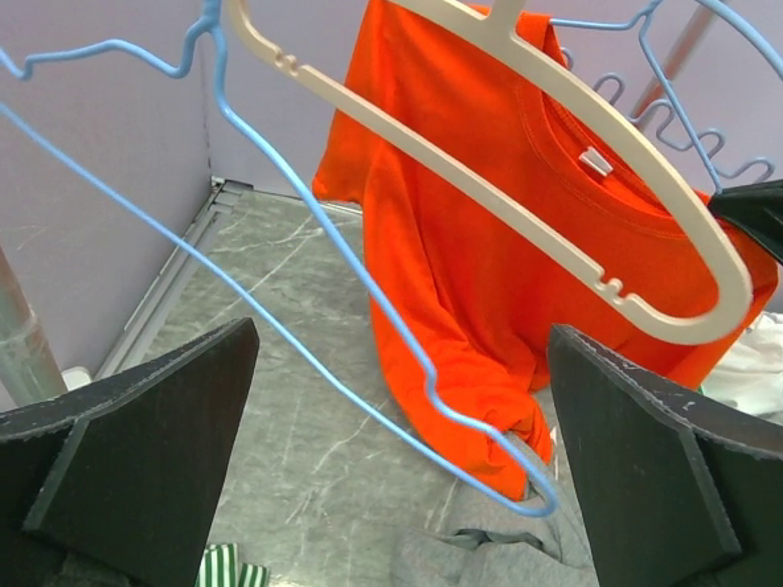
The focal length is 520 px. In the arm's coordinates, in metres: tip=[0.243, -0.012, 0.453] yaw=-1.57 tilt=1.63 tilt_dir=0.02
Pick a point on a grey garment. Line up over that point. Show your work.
Grey garment: pixel (490, 546)
Where the gripper would land: below the image
Error right in the image ≈ 0.166 m
Error up in the image ≈ 0.054 m
Image right, in the arm's axes = (cos(yaw), sin(yaw)) = (cos(-1.57), sin(-1.57)) = (0.001, -1.000)
Image up, in the arm's axes = (-sin(yaw), cos(yaw)) = (1.000, 0.001)
Move = error right × image right + error up × image up = 0.166 × (0.001, -1.000) + 0.054 × (1.000, 0.001) = (0.054, -0.166) m
New position = tip + move = (0.243, -0.012) + (0.054, -0.166) = (0.297, -0.178) m
Length of the move = √(0.054² + (-0.166)²) = 0.175 m
Lined up before moving (within 0.02 m)? 0.175 ≥ 0.02, so no
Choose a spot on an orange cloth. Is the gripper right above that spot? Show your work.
Orange cloth: pixel (478, 292)
Where the gripper would land: below the image
Error right in the image ≈ 0.137 m
Error up in the image ≈ 0.285 m
Image right, in the arm's axes = (cos(yaw), sin(yaw)) = (cos(-1.57), sin(-1.57)) = (0.001, -1.000)
Image up, in the arm's axes = (-sin(yaw), cos(yaw)) = (1.000, 0.001)
Move = error right × image right + error up × image up = 0.137 × (0.001, -1.000) + 0.285 × (1.000, 0.001) = (0.285, -0.137) m
New position = tip + move = (0.243, -0.012) + (0.285, -0.137) = (0.528, -0.149) m
Length of the move = √(0.285² + (-0.137)²) = 0.316 m
Lined up (within 0.02 m)? 0.316 ≥ 0.02, so no
